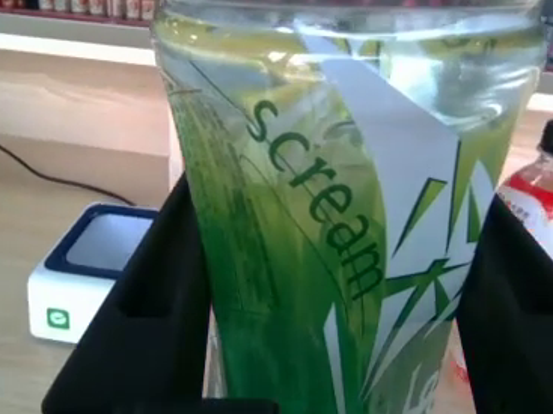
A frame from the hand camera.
Query: Estimate the camera's range to the surface at (73, 79). Give it in millimetres. Roughly is fine. Leave out the unit.
Result: 659
Query: Give the depth of the surface at (100, 104) relative to the camera. Give it in millimetres. Roughly is fine. Leave out the unit.
Result: 671
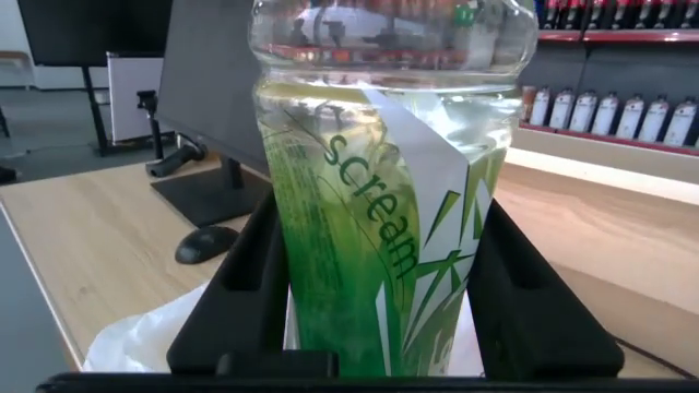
Query: Estimate the camera's range to the surface at (580, 48). Give it in millimetres. Roughly is fine. Leave out the unit.
Result: 1610
Query: Give the depth of the surface at (570, 116) relative to the camera. Give it in millimetres. Roughly is fine. Leave out the unit.
Result: 1615
